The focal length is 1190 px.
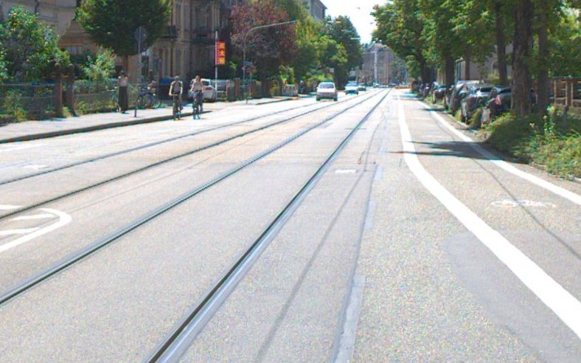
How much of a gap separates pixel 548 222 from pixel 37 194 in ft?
21.9

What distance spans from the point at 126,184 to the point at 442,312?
9812mm

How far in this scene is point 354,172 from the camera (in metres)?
19.3

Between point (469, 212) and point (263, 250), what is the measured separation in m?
3.66

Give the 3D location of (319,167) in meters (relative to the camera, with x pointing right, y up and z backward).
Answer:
(0.50, 0.23, -20.45)

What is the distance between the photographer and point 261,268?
31.8 ft

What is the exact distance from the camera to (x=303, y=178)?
1839cm

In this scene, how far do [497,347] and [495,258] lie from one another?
329 centimetres

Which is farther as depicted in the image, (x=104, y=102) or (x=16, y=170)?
(x=104, y=102)

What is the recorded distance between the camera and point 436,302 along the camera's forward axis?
27.1 feet

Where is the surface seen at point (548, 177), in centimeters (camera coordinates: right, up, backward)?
(394, 6, -1827)

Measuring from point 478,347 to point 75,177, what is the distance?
1218 centimetres

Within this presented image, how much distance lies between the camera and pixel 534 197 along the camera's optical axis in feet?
50.3

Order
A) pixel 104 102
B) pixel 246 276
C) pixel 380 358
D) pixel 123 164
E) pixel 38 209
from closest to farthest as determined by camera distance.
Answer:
pixel 380 358
pixel 246 276
pixel 38 209
pixel 123 164
pixel 104 102

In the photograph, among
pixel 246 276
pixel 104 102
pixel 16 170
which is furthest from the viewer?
pixel 104 102

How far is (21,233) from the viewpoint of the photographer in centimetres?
1169

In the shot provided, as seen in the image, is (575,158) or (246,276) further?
(575,158)

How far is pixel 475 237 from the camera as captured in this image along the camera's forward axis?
11377 mm

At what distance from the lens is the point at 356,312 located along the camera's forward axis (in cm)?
780

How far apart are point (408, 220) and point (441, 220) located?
0.36 metres

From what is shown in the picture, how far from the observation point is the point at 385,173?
19.3 meters

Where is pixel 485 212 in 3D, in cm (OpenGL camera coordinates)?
(221, -33, -1355)

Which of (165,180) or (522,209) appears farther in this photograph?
(165,180)
